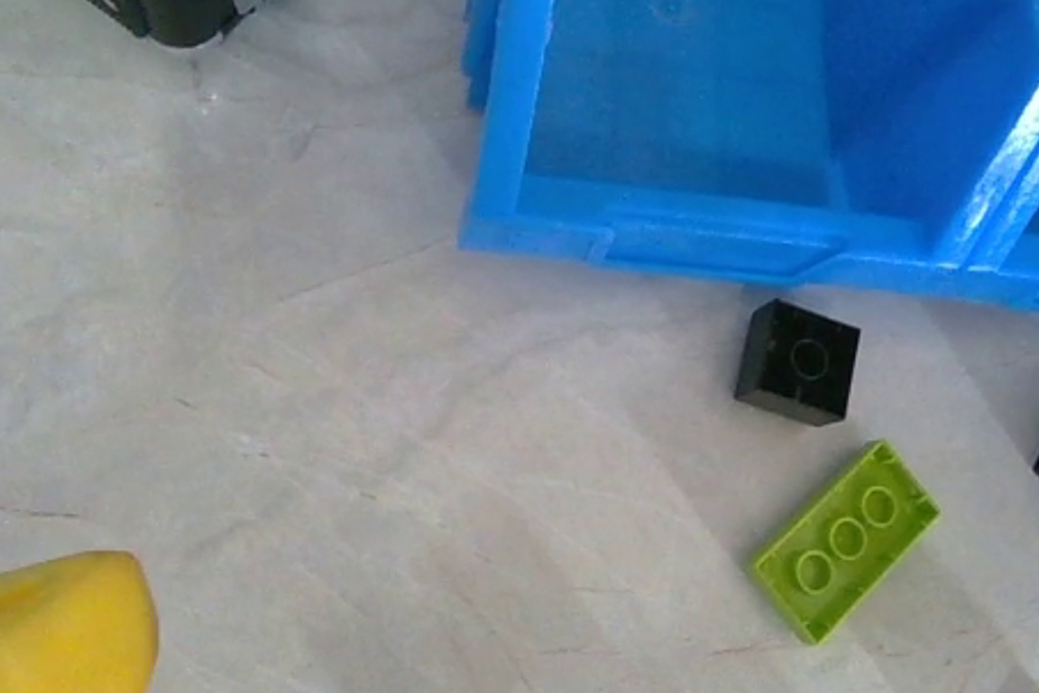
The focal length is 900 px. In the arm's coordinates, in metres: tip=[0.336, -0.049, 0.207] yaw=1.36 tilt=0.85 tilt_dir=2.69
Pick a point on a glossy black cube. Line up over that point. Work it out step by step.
Glossy black cube: pixel (799, 359)
Where the gripper would land: (429, 603)
Gap right in the image ≈ 0.113 m
Gap up in the image ≈ 0.074 m
Image right, in the arm's axes = (cos(yaw), sin(yaw)) = (cos(1.36), sin(1.36)) = (0.209, 0.978)
Image up, in the arm's axes = (-sin(yaw), cos(yaw)) = (-0.978, 0.209)
Move = gap right · image right + gap up · image up = 0.113 · (0.209, 0.978) + 0.074 · (-0.978, 0.209) = (-0.049, 0.126) m
Goal = tip + move = (0.336, -0.049) + (-0.049, 0.126) = (0.287, 0.077) m
Length of the move = √((-0.049)² + 0.126²) = 0.135 m
Lined up to begin with (within 0.02 m)? 0.135 ≥ 0.02, so no
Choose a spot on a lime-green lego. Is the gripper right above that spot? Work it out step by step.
Lime-green lego: pixel (819, 567)
Where the gripper would land: (429, 603)
Gap right in the image ≈ 0.123 m
Gap up in the image ≈ 0.010 m
Image right, in the arm's axes = (cos(yaw), sin(yaw)) = (cos(1.36), sin(1.36)) = (0.209, 0.978)
Image up, in the arm's axes = (-sin(yaw), cos(yaw)) = (-0.978, 0.209)
Move = gap right · image right + gap up · image up = 0.123 · (0.209, 0.978) + 0.010 · (-0.978, 0.209) = (0.016, 0.122) m
Goal = tip + move = (0.336, -0.049) + (0.016, 0.122) = (0.352, 0.073) m
Length of the move = √(0.016² + 0.122²) = 0.123 m
Lined up (within 0.02 m)? 0.123 ≥ 0.02, so no
